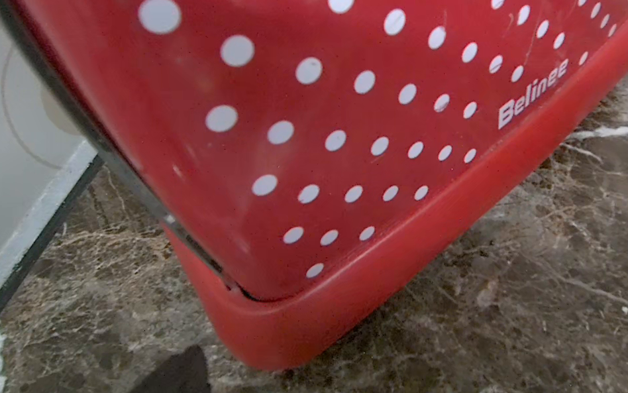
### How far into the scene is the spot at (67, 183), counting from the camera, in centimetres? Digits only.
33.8

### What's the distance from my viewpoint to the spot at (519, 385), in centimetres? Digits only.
16.1

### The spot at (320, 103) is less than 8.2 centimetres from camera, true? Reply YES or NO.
NO

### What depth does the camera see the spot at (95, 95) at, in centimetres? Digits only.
9.3

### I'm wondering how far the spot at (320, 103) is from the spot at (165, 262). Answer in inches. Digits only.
5.9

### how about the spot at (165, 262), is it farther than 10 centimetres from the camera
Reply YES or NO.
YES

